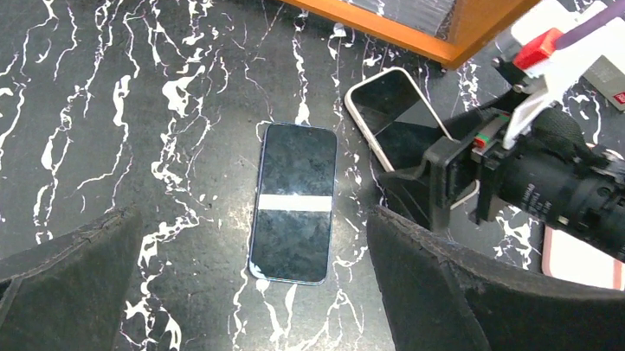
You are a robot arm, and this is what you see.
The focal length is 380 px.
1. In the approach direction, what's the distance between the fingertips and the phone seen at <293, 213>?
Close to 10.8 cm.
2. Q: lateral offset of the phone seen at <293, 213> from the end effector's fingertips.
Roughly 3.3 cm right.
